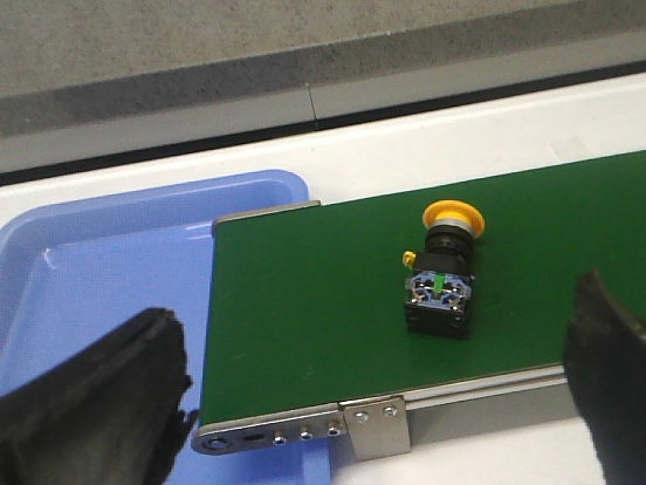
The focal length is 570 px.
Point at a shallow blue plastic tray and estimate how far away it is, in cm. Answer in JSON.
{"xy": [89, 263], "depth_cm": 48.9}
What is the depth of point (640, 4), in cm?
52.6
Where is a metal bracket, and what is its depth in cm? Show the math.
Pixel: (376, 422)
Edge pixels: (349, 432), (406, 422)
Apparent size = sqrt((406 - 349)**2 + (432 - 422)**2) = 58 px
True size ~ 3.3 cm
Distance from the camera = focal length * true size / apparent size = 570 * 3.3 / 58 = 32.4 cm
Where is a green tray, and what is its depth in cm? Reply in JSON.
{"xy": [308, 334], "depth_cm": 34.1}
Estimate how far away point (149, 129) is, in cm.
55.9
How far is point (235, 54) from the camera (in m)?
0.52
